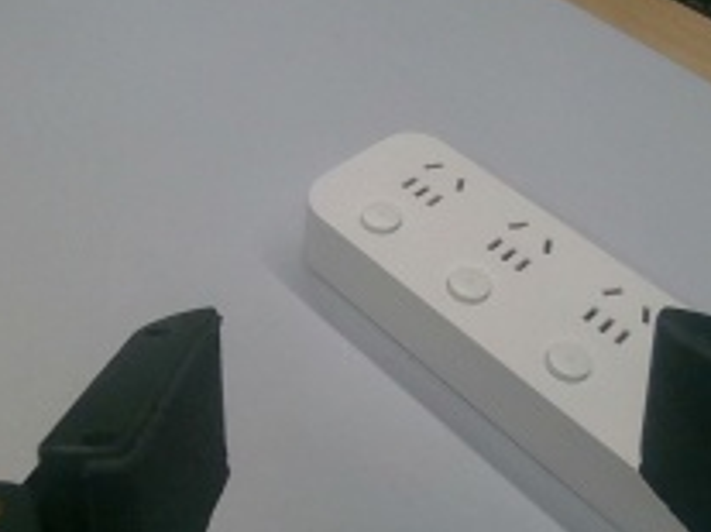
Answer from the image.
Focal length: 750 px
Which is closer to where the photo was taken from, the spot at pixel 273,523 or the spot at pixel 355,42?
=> The spot at pixel 273,523
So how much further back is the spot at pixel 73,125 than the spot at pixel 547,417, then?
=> 4.3 inches
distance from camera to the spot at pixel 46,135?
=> 13.0 inches
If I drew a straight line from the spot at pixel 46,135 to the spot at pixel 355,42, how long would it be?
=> 6.4 inches
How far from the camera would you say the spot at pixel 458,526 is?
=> 9.0 inches
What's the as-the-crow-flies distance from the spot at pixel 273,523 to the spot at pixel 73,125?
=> 8.2 inches
